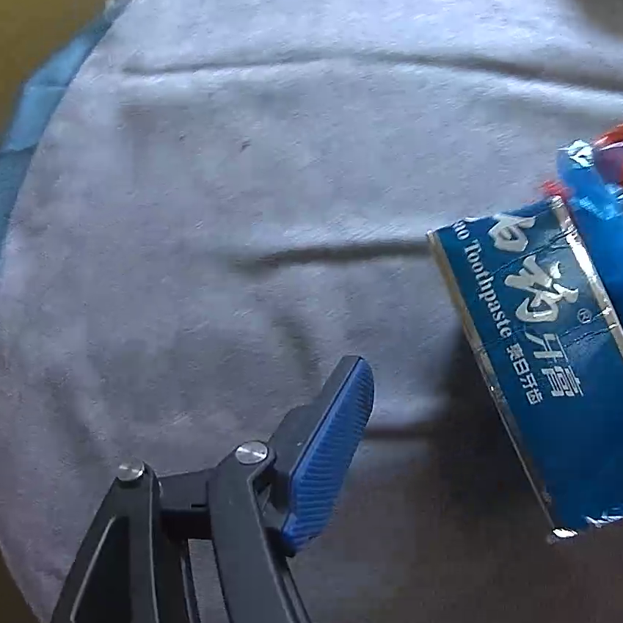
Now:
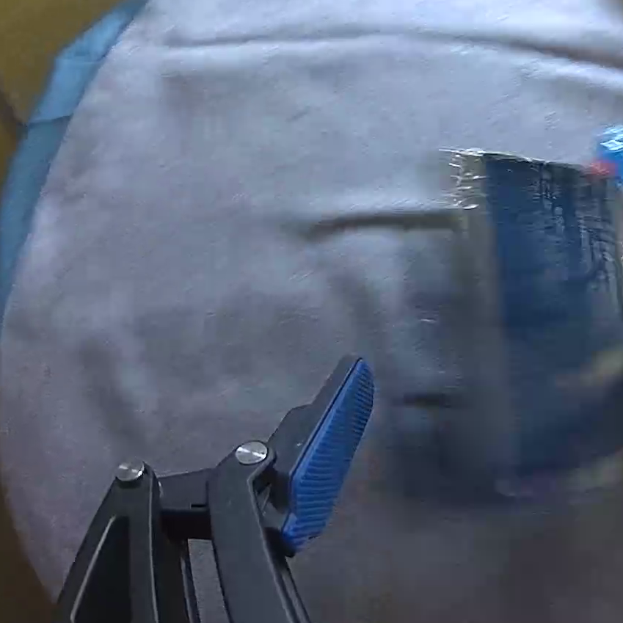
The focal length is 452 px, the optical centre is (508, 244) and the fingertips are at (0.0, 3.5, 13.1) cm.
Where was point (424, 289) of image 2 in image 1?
[366, 325]
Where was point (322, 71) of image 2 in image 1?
[272, 98]
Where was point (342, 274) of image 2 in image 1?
[287, 308]
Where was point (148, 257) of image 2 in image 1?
[107, 289]
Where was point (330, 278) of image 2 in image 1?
[276, 313]
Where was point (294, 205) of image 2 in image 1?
[241, 238]
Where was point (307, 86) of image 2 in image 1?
[258, 115]
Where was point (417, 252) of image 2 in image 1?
[359, 287]
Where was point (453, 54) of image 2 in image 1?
[404, 75]
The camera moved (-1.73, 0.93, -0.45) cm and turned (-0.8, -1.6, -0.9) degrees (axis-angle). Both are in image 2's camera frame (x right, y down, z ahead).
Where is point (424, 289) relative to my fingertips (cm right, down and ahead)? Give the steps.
Same point in image 1: (366, 325)
Lens distortion: too large to triangulate
Estimated depth ≈ 16.3 cm
Right of the camera = (x − centre x) × depth / focal length = (424 − 508) × 16.3 / 452 = -3.0 cm
Down from the camera = (y − centre y) × depth / focal length = (289 − 244) × 16.3 / 452 = 1.6 cm
Offset = (right, down, depth) − fingertips = (-3.0, 1.6, 16.3) − (0.0, 3.5, 13.1) = (-3.0, -1.9, 3.2) cm
Would closing now pinch that exact spot? no
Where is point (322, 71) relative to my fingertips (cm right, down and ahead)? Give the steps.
Same point in image 1: (272, 98)
Lens distortion: too large to triangulate
Estimated depth ≈ 20.0 cm
Right of the camera ≈ -9.3 cm
Down from the camera ≈ -8.7 cm
Offset = (right, down, depth) − fingertips = (-9.3, -8.7, 20.0) − (0.0, 3.5, 13.1) = (-9.3, -12.2, 6.9) cm
Would closing now pinch that exact spot? no
